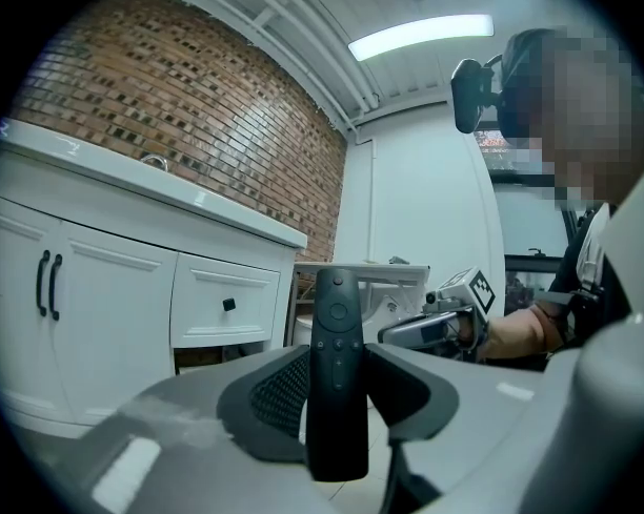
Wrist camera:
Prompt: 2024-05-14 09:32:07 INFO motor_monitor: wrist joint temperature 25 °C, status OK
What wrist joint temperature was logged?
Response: 25 °C

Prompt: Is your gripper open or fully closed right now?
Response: It is partly open, with its jaws kept apart by an object between them.

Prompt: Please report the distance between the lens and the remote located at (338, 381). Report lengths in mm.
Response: 94

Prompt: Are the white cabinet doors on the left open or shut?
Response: They are shut.

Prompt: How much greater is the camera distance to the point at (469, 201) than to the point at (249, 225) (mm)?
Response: 423

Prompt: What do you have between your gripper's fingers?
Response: A slim black remote control.

